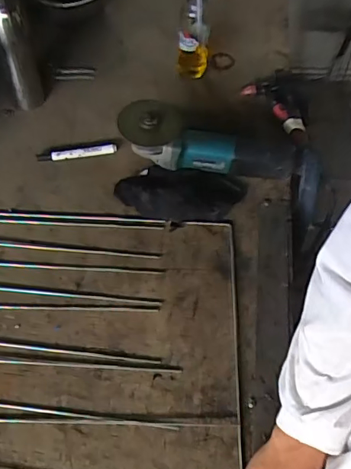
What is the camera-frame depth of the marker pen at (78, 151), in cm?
82.8
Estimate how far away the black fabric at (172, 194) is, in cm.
75.7
